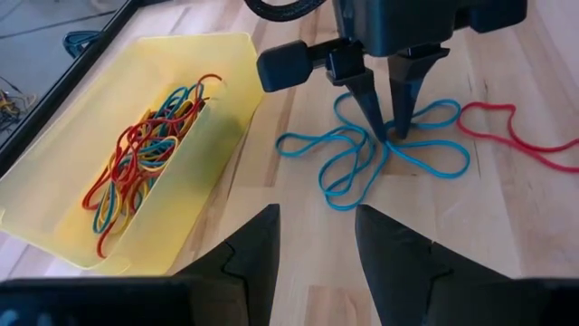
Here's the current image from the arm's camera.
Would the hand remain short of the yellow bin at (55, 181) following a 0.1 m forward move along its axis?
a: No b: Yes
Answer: b
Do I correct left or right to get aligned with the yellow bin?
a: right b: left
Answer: b
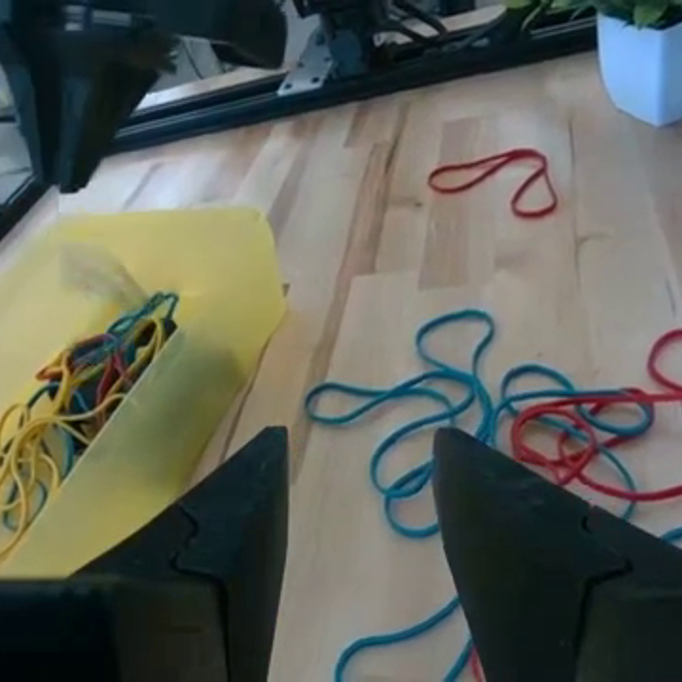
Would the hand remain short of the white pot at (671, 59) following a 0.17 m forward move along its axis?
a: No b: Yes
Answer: b
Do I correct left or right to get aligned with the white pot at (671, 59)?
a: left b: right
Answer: b
